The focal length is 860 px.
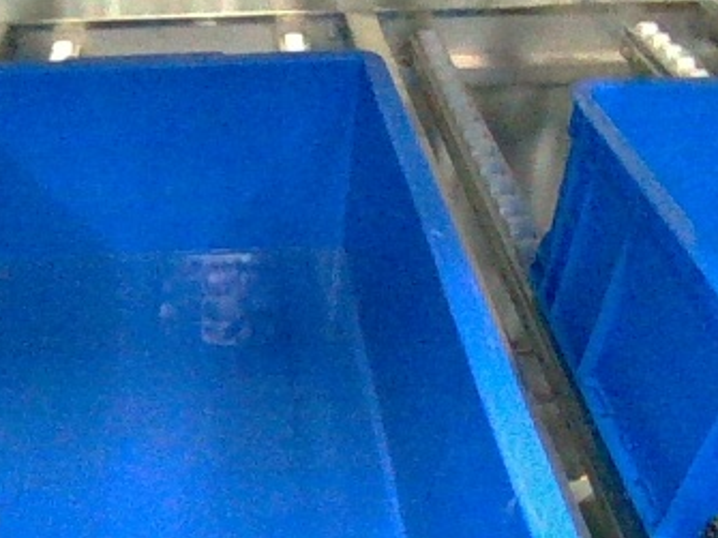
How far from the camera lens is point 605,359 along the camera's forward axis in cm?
57.9

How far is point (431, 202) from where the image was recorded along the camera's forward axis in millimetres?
546

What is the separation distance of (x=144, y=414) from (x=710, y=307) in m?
0.360

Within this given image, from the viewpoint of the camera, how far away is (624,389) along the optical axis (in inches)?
21.71

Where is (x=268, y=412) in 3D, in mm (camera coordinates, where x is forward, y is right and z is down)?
(592, -64, 101)

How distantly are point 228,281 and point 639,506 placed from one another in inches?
14.63

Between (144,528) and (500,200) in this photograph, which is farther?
(500,200)

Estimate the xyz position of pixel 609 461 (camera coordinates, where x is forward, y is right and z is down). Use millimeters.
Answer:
(530, 151, 118)

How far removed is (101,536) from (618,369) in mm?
339

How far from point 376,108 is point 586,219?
171 millimetres

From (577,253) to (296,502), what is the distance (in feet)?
0.855

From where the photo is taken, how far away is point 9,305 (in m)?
0.679

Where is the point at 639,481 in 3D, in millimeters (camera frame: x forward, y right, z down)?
(519, 166, 127)

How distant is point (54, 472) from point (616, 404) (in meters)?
0.365

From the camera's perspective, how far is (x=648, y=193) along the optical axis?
52.3 cm

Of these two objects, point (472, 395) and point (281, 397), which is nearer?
point (472, 395)

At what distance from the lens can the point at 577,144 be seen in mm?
620

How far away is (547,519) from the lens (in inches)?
13.13

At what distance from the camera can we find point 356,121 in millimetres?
697

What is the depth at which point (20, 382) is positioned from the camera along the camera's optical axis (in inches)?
23.59
